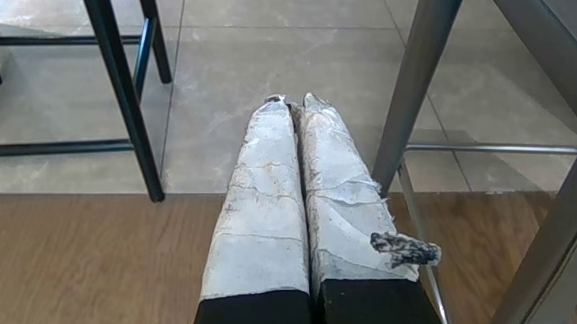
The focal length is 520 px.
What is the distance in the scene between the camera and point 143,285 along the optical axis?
2.682 feet

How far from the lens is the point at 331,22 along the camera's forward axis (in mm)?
1428

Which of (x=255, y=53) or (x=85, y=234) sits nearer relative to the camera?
(x=85, y=234)

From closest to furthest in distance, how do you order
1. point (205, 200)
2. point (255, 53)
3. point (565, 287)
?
point (565, 287), point (205, 200), point (255, 53)

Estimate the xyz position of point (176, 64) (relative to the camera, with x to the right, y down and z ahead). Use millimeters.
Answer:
(-277, -240, 1238)

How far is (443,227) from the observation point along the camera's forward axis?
3.123 ft

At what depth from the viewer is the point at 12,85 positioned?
112.8 centimetres

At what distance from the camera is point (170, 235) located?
887 millimetres

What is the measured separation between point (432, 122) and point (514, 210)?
0.855ft

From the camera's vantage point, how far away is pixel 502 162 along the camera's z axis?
1.085 m

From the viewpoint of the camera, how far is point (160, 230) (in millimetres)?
893

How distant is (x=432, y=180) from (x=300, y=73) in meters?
0.416

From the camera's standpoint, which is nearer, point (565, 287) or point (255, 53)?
point (565, 287)

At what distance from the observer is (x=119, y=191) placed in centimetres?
94.3

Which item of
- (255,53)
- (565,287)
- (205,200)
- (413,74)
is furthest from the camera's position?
(255,53)

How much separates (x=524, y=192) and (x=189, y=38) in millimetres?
859

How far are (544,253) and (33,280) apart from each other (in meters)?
0.732

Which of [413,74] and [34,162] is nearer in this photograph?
[413,74]

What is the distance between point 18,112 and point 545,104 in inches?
46.69

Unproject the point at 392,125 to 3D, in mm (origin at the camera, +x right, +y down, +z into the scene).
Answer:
(156, -56, 794)

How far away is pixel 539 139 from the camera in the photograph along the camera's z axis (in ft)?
3.749

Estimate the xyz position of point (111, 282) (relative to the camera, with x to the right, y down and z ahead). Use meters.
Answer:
(-0.287, 0.194, 0.814)

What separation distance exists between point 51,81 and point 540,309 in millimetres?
1090
